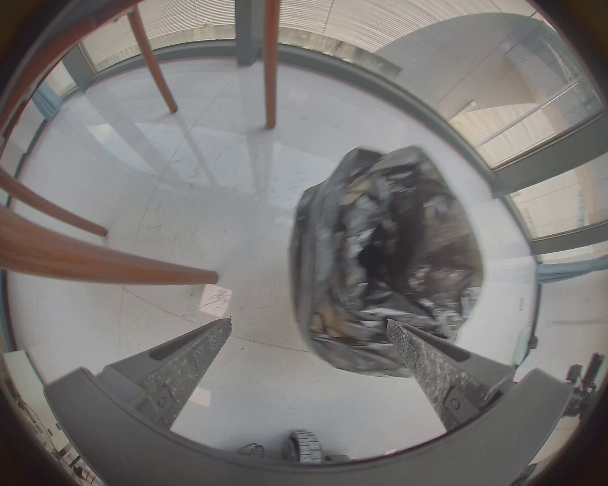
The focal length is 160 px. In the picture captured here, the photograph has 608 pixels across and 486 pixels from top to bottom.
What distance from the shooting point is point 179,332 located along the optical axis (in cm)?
29.4

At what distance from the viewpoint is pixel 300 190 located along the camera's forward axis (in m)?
0.412

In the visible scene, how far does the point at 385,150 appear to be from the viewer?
1.693ft
